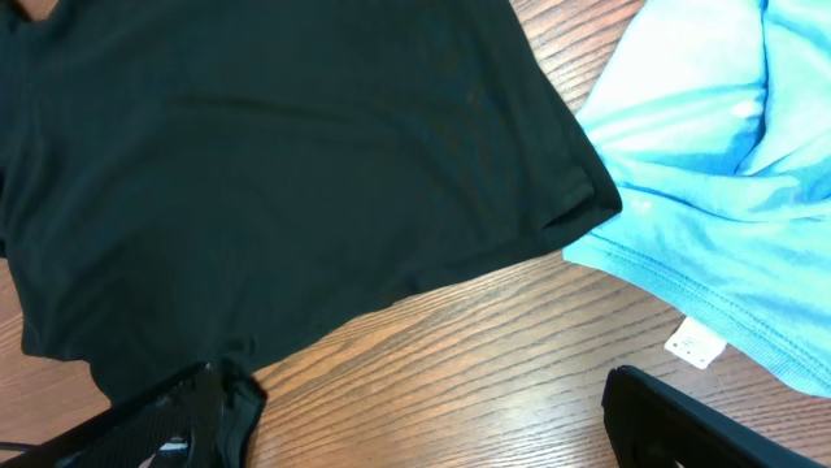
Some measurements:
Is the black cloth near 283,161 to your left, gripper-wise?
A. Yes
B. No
A
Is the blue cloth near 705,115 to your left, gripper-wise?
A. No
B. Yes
A
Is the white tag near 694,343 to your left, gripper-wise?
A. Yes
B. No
B
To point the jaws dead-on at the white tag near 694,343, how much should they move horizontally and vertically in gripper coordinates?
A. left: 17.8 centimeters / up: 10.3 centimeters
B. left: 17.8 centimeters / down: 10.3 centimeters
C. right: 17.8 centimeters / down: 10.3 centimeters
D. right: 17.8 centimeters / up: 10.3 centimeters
C
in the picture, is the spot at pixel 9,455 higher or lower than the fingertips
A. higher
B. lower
B
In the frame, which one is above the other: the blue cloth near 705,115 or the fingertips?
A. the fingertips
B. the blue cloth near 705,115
B
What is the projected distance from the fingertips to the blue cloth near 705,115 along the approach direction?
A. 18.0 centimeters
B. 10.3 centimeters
A
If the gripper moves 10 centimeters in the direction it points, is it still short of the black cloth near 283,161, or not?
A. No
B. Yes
B
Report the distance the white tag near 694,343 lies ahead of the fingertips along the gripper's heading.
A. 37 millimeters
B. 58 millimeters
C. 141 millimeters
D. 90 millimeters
C
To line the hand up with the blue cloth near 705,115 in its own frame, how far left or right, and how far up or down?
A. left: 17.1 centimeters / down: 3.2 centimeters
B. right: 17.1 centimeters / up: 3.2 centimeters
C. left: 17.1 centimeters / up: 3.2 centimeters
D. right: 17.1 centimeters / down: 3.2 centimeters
B
